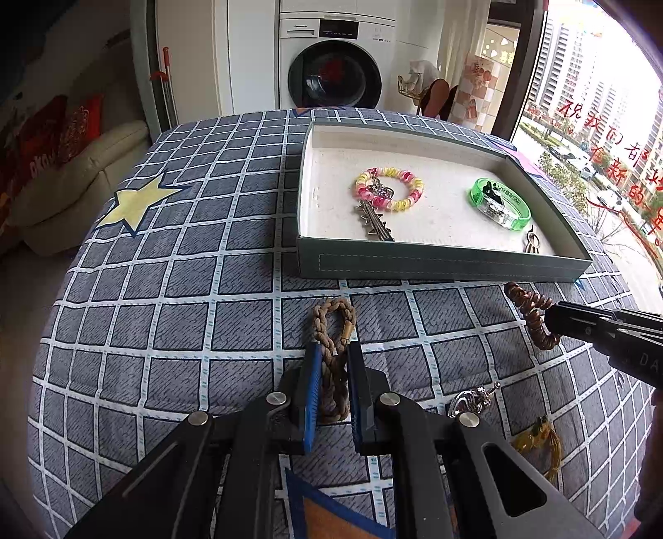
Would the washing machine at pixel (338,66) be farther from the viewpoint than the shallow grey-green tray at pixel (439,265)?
yep
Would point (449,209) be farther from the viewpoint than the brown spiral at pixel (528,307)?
yep
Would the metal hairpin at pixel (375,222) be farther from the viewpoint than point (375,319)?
yep
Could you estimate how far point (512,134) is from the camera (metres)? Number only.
0.873
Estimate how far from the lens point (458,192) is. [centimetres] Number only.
24.3
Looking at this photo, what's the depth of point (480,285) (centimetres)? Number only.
17.3
